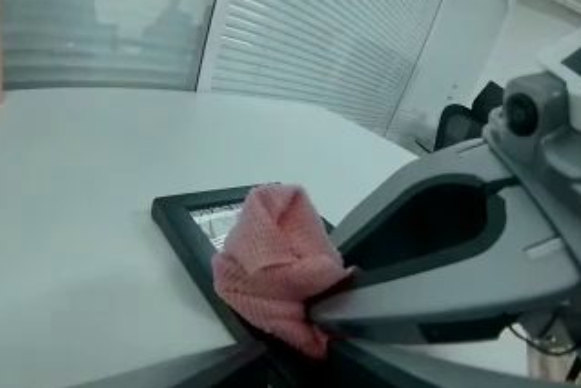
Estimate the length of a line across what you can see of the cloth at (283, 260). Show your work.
Physical size ≈ 5.1 cm
Endpoints: (230, 231), (332, 287)
Apparent size = √((332 - 230)² + (287 - 231)²) = 116 px
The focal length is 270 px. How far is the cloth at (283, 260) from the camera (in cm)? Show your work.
Depth = focal length · physical size / apparent size = 270 · 5.1 / 116 = 11.9 cm
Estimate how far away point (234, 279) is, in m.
0.115
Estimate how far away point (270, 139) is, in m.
0.388
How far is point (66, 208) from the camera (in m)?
0.150
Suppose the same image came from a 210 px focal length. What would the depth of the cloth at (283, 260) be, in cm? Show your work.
Depth = focal length · physical size / apparent size = 210 · 5.1 / 116 = 9.2 cm
